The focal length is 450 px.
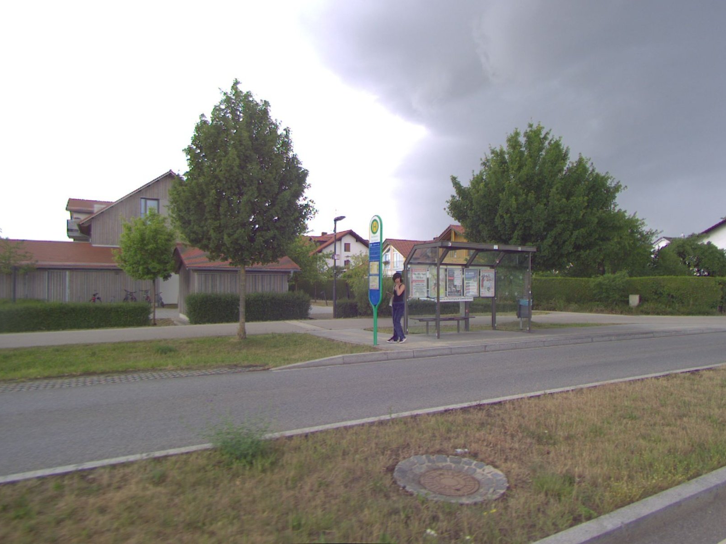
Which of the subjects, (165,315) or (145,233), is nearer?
(145,233)

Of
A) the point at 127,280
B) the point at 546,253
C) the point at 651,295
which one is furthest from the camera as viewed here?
the point at 127,280

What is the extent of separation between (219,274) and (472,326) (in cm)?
1062

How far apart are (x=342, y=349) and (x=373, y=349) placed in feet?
3.78

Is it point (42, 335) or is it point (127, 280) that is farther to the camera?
point (127, 280)

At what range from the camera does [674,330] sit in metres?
15.4

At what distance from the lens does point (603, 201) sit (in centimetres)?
1552

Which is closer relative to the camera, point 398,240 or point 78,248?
point 78,248

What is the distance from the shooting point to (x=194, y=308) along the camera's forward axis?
55.1ft

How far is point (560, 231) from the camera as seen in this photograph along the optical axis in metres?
14.9

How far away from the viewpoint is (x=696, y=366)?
7.72 m

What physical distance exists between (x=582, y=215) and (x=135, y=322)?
15799 millimetres

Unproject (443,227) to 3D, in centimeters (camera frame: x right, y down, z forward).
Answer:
(887, -473, 4985)

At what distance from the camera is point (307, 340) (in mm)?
11859

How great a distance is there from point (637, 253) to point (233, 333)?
2631 centimetres

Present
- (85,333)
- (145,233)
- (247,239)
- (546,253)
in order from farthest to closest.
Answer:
(145,233), (546,253), (85,333), (247,239)

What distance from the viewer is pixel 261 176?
11030 millimetres

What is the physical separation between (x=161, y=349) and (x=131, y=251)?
9.94 metres

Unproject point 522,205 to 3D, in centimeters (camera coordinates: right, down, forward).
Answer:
(535, -214, 1523)

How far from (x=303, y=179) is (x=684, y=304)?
2294 cm

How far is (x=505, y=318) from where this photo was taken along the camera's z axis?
17060 mm

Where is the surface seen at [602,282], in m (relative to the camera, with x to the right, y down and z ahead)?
(13.81, 0.56, 26.34)

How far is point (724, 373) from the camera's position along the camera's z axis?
730 cm
